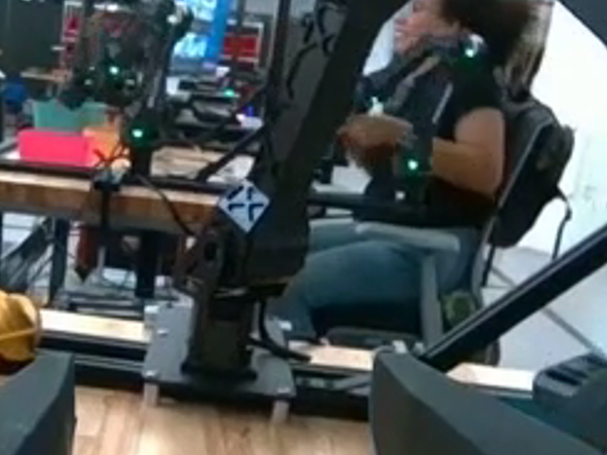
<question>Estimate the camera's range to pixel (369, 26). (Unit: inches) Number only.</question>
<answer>22.7</answer>
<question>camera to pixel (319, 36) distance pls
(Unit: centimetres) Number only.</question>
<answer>58.3</answer>
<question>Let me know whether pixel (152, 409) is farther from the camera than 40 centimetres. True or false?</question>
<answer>True.</answer>
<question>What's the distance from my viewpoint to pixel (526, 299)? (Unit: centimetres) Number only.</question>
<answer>68.3</answer>
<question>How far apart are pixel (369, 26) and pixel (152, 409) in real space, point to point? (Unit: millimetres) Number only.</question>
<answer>335</answer>
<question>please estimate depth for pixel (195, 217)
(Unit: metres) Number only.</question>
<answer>1.665</answer>
